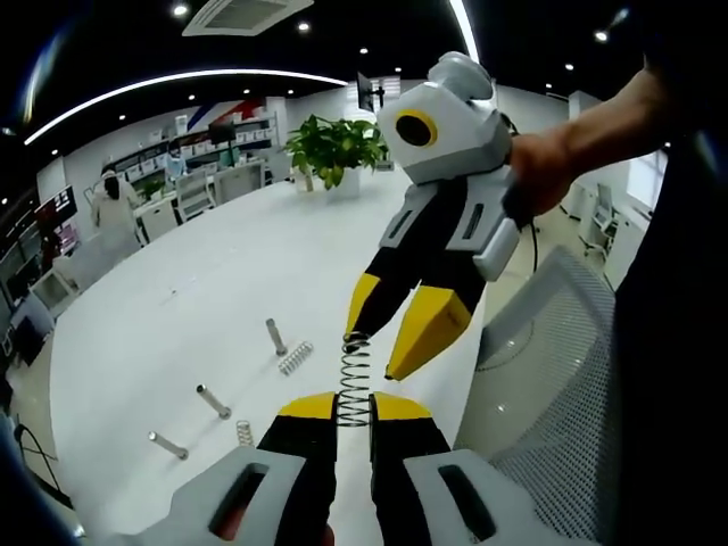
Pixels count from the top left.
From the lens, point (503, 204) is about 4.2 in away.
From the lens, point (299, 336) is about 12.8 in away.
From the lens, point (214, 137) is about 116.3 in away.
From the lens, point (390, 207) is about 29.8 in away.
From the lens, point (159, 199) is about 87.7 in away.
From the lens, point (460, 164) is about 5.0 in away.
